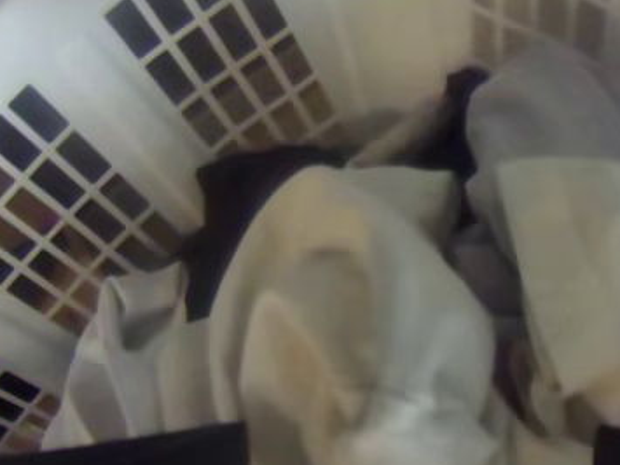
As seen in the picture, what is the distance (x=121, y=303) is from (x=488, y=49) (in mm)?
251

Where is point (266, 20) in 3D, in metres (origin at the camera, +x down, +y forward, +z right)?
(-0.120, 0.329, -0.028)

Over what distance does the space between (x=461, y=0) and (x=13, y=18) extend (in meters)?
0.23

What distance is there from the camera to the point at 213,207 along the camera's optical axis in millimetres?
361

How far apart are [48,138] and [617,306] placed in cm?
27.8

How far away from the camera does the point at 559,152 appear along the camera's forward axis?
0.19m

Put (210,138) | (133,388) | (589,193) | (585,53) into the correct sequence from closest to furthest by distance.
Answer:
1. (589,193)
2. (133,388)
3. (585,53)
4. (210,138)

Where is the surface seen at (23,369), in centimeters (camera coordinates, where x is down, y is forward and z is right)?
(8.5, 36.3, -19.4)

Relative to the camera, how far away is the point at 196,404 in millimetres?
207

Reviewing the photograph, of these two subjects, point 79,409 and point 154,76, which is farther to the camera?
point 154,76

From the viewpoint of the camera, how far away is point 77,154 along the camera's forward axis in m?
0.32

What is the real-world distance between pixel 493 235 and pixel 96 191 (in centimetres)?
23.7

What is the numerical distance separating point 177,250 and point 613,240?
0.29 metres

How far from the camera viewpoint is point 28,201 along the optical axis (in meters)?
0.31

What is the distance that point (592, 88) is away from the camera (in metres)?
0.21

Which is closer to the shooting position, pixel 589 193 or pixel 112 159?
pixel 589 193

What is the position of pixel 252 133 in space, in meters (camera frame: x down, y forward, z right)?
(-0.062, 0.373, -0.037)

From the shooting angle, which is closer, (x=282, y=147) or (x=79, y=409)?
(x=79, y=409)

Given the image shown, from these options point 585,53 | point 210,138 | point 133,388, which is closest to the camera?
point 133,388

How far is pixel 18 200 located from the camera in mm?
304

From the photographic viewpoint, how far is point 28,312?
34.6 cm

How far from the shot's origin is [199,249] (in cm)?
36.6

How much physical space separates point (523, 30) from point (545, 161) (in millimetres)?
137
